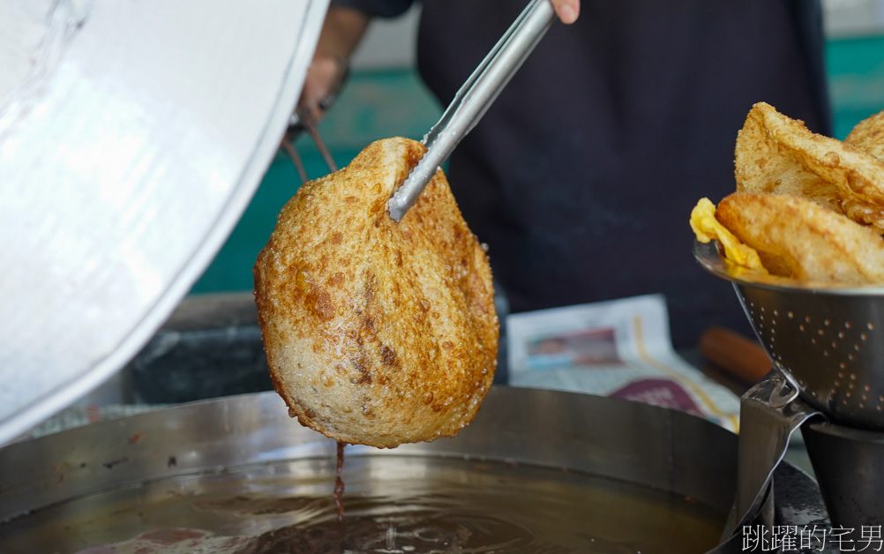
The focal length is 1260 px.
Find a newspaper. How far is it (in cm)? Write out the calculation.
Pixel: (614, 358)
Endpoints: (506, 326), (738, 397)
Apparent span = sqrt((738 - 506)**2 + (397 - 326)**2) = 243 px
Actual span ~ 19.8 cm
Depth = focal length * actual span / apparent span = 1260 * 19.8 / 243 = 102.7 cm
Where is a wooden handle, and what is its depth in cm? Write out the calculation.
Pixel: (735, 354)
Endpoints: (701, 335), (767, 371)
Apparent span = sqrt((767 - 701)**2 + (371 - 335)**2) = 75 px
Actual span ~ 5.7 cm
Depth = focal length * actual span / apparent span = 1260 * 5.7 / 75 = 95.8 cm
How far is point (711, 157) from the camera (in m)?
1.192
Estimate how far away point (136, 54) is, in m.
0.534
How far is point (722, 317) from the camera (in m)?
1.209
